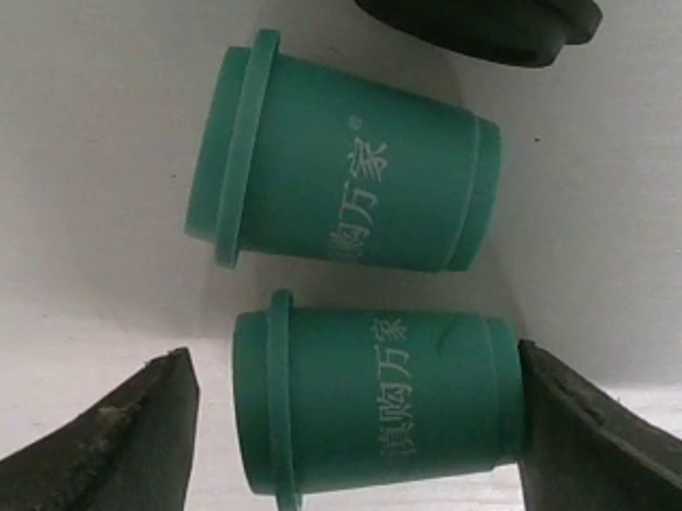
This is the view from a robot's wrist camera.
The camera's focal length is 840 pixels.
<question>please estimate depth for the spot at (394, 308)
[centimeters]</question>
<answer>About 14.3 centimeters</answer>
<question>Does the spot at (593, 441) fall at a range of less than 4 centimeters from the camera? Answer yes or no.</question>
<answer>No</answer>
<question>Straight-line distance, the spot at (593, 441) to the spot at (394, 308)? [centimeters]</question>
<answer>About 4.8 centimeters</answer>
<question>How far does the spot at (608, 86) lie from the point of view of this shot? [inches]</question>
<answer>About 5.0 inches</answer>
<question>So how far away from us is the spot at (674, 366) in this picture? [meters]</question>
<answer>About 0.138 meters</answer>
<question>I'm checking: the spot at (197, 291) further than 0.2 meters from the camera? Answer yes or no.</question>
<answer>No</answer>
